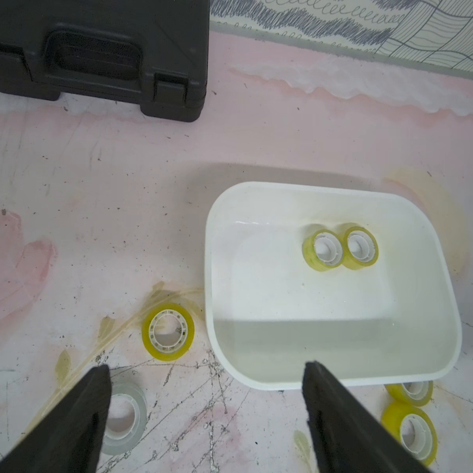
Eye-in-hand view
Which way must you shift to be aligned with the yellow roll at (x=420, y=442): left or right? Right
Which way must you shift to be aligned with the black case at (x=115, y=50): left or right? Left
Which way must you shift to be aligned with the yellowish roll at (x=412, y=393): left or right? Right
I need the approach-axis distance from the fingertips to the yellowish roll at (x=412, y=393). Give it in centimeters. Roughly 11.0 cm
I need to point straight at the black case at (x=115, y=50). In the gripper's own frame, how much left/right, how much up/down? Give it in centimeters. Left 9.6 cm, then up 12.0 cm
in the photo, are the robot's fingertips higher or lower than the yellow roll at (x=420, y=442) Higher
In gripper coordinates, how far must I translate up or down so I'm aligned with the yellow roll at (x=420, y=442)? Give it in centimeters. Down 20.5 cm
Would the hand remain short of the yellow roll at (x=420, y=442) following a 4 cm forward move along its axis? Yes
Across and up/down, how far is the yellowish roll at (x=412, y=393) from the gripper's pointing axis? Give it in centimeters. Right 21.2 cm, then down 17.5 cm
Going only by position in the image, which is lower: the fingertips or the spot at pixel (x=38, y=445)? The spot at pixel (x=38, y=445)
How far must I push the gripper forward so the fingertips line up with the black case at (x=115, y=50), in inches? Roughly 10.5 in
